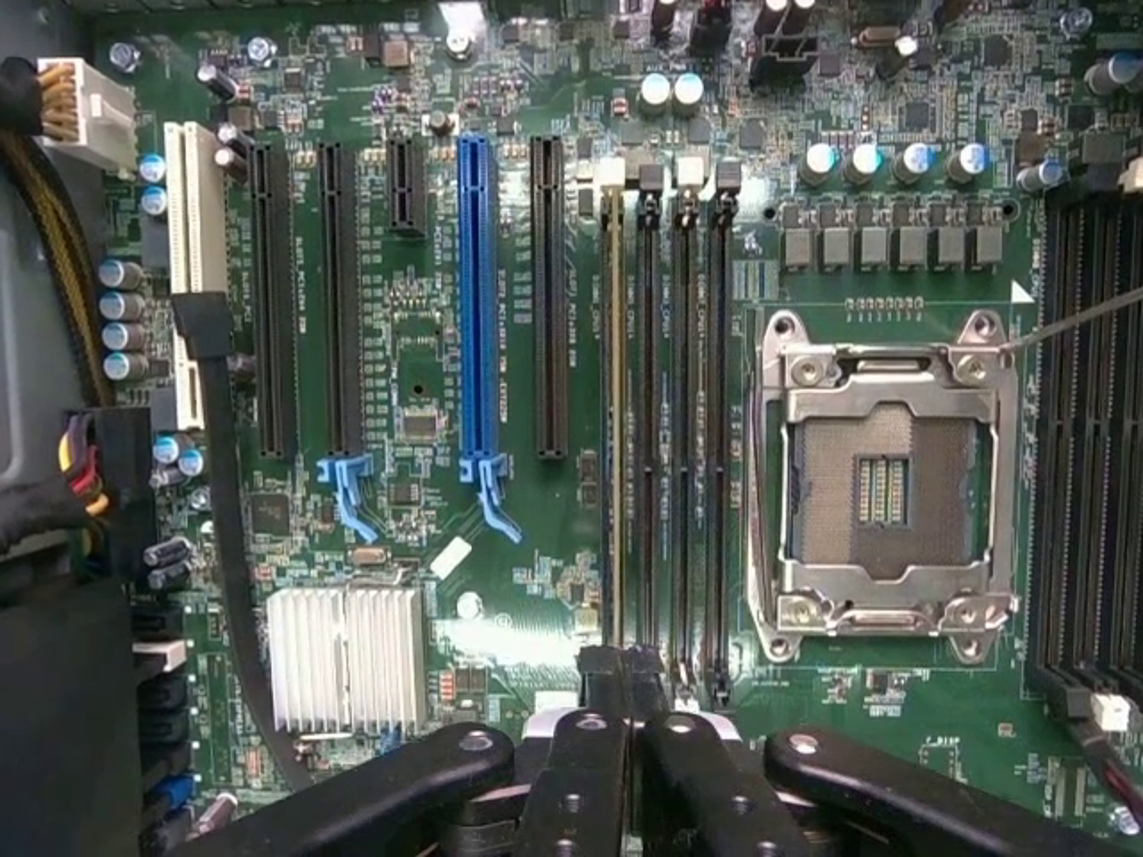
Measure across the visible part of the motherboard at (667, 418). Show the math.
Physical span ≈ 26.4 cm
Endpoints: (151, 415), (1041, 421)
Span in the image = √((1041 - 151)² + (421 - 415)²) = 890 px
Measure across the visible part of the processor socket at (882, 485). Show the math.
Physical span ≈ 8.3 cm
Endpoints: (882, 345), (882, 634)
Span in the image = 634 - 345 = 289 px
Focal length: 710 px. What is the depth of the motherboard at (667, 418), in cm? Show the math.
Depth = focal length × physical span / span in the image = 710 × 26.4 / 890 = 21.1 cm
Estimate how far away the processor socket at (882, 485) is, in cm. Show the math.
Depth = focal length × physical span / span in the image = 710 × 8.3 / 289 = 20.4 cm
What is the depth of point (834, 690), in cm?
20.9
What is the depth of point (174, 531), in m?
0.218
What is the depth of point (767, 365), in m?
0.201
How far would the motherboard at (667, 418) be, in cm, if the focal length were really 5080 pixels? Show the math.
Depth = focal length × physical span / span in the image = 5080 × 26.4 / 890 = 150.7 cm
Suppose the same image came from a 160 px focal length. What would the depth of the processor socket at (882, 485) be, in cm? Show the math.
Depth = focal length × physical span / span in the image = 160 × 8.3 / 289 = 4.6 cm
